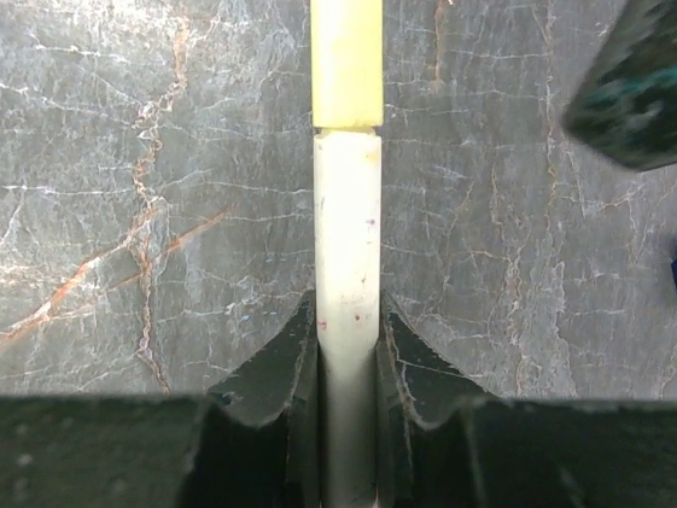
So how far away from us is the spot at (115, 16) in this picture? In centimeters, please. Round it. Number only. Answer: 15
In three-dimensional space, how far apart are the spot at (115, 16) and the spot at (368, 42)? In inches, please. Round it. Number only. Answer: 4
